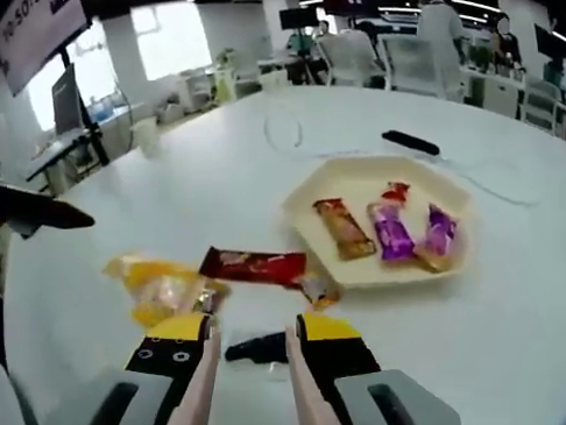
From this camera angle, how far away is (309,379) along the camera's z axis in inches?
2.57

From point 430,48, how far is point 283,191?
4.867ft

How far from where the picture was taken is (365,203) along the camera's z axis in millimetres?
278

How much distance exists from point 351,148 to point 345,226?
0.721ft

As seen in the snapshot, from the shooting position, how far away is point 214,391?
137 mm

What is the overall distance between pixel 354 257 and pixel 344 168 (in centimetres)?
14.1

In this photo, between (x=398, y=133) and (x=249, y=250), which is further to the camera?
(x=398, y=133)

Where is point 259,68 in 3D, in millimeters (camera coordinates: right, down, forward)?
(-299, -2105, 3148)

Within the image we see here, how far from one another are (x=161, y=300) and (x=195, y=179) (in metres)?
0.244

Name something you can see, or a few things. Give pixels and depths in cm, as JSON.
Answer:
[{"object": "red-brown snack bar", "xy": [252, 264], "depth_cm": 22.0}, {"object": "small gold packet", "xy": [317, 292], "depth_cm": 19.2}, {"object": "yellow packet", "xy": [156, 285], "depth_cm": 20.6}, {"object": "black remote", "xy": [411, 141], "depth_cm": 37.9}, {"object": "cream six-sided tray", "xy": [342, 183], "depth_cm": 31.4}]

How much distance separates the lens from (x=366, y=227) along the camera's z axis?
0.808 ft

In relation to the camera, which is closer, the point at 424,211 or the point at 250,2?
the point at 424,211

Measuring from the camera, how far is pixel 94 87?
9.588 ft

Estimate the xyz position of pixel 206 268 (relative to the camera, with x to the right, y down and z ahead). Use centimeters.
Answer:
(-7.2, 5.4, 22.3)

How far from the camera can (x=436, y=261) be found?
186 mm

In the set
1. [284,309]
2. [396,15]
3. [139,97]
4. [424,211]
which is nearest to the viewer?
[284,309]

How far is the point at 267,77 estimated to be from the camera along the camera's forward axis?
2.842ft

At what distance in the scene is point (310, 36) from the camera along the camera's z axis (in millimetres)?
3123
